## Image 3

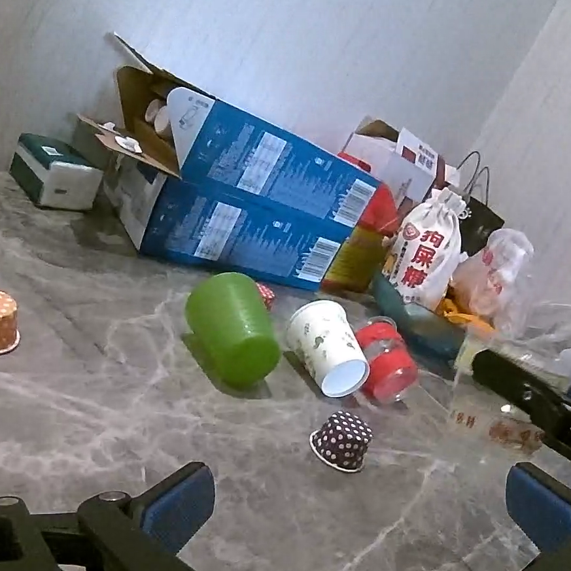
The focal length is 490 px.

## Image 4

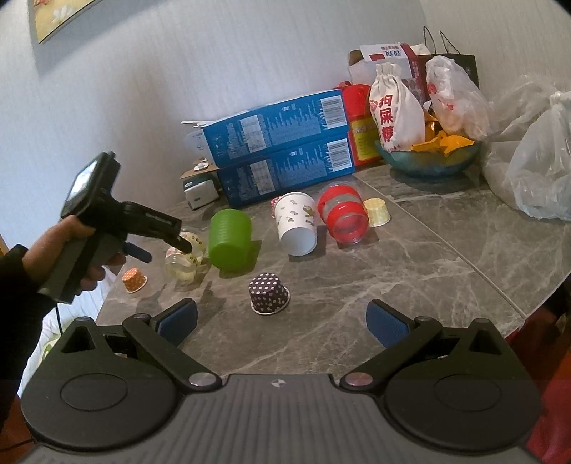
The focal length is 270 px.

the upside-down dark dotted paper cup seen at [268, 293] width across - 4.8 cm
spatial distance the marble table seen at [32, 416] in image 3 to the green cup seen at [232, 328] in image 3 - 17.9 cm
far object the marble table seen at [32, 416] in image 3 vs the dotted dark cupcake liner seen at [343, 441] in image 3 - the dotted dark cupcake liner
